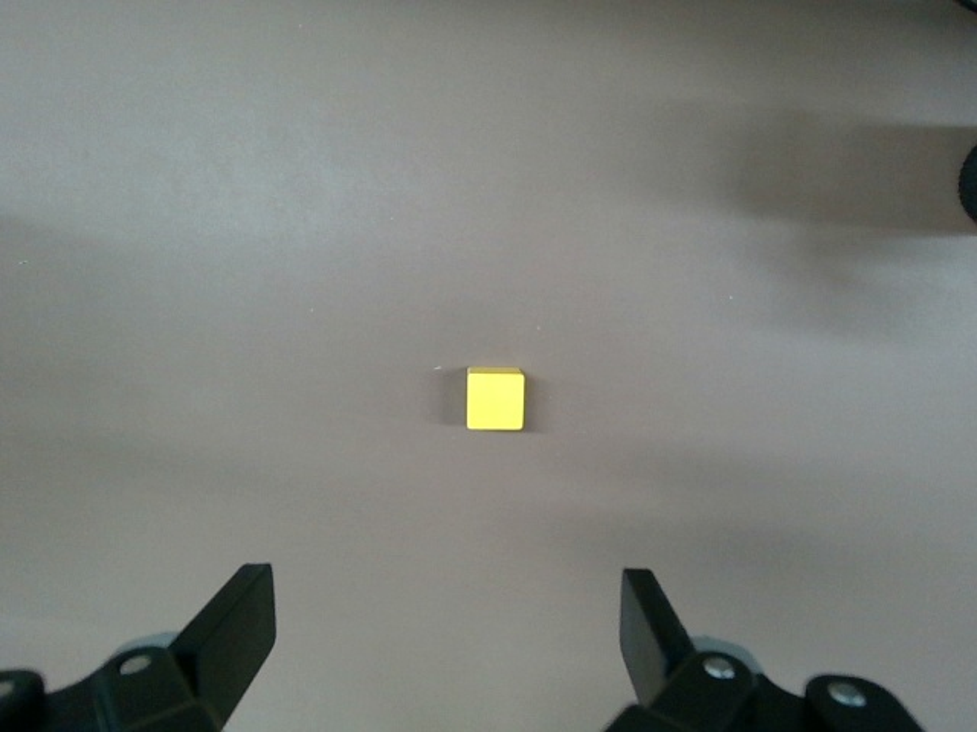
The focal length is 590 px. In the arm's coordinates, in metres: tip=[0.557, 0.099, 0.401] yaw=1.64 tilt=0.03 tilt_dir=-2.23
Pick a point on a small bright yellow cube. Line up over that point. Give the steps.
Small bright yellow cube: pixel (496, 389)
Spot straight below the gripper: (486, 398)
Error right in the image ≈ 0.010 m
Error up in the image ≈ 0.007 m
Image right, in the arm's axes = (cos(yaw), sin(yaw)) = (cos(1.64), sin(1.64)) = (-0.069, 0.998)
Image up, in the arm's axes = (-sin(yaw), cos(yaw)) = (-0.998, -0.069)
Move = error right · image right + error up · image up = 0.010 · (-0.069, 0.998) + 0.007 · (-0.998, -0.069) = (-0.008, 0.009) m
Target = tip + move = (0.557, 0.099) + (-0.008, 0.009) = (0.549, 0.108) m
Length of the move = √((-0.008)² + 0.009²) = 0.012 m
Lined up already (within 0.02 m)? 0.012 < 0.02, so yes
